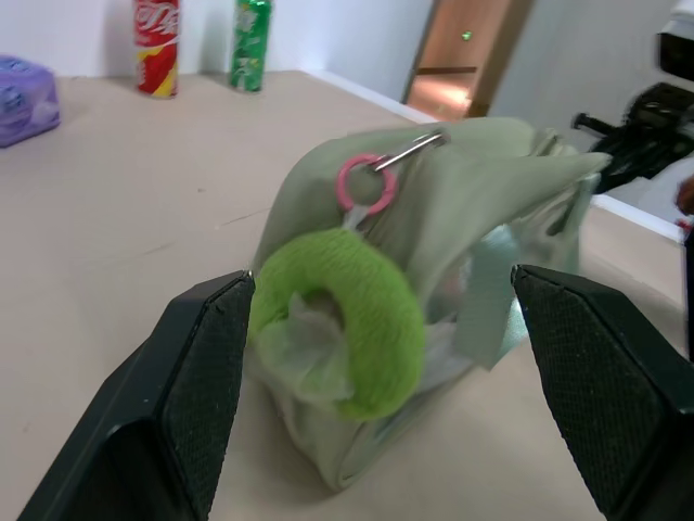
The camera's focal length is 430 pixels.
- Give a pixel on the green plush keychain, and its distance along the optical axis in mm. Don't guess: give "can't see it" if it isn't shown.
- [344, 315], 152 millimetres
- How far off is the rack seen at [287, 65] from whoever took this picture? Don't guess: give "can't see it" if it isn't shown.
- can't see it
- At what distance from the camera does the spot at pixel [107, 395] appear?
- 61 millimetres.
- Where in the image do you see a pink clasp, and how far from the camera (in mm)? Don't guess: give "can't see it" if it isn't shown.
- [362, 182], 165 millimetres
